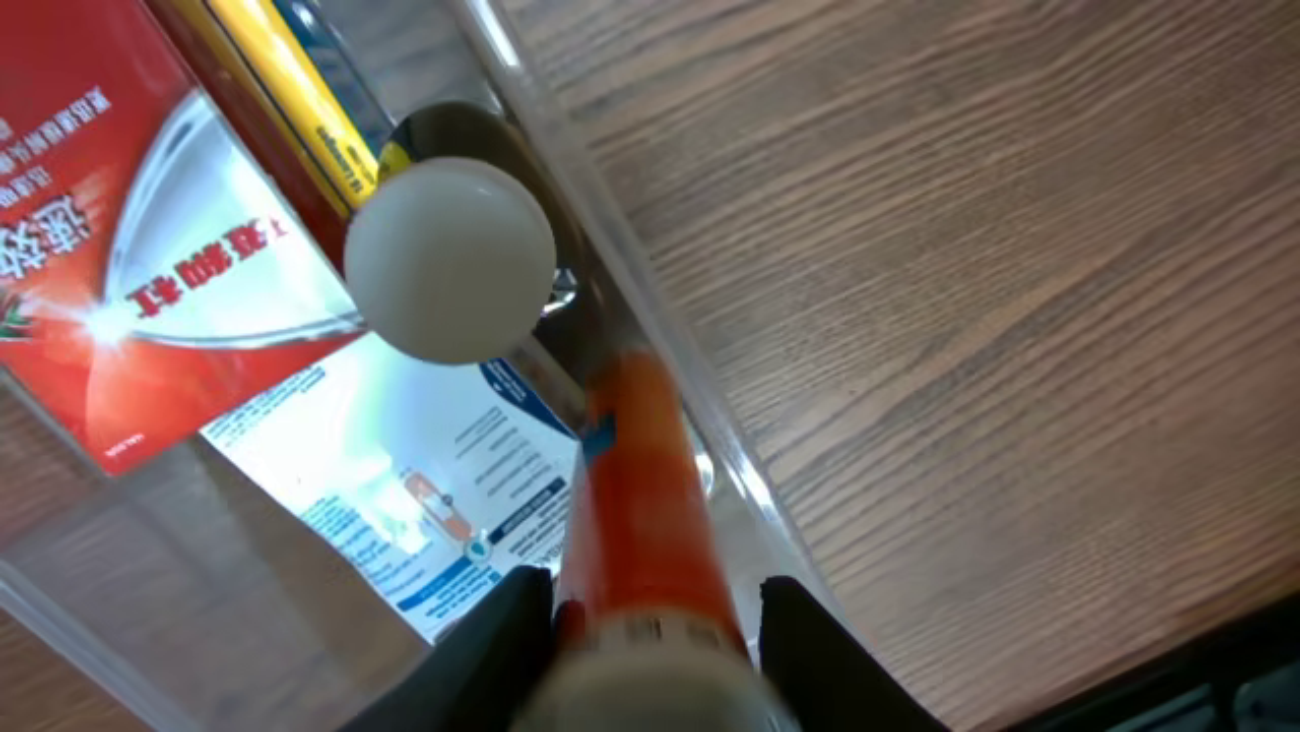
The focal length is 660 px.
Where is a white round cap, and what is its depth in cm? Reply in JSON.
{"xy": [449, 251], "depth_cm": 9.4}
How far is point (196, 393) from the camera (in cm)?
14.2
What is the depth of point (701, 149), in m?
0.204
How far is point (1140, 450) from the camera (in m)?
0.267
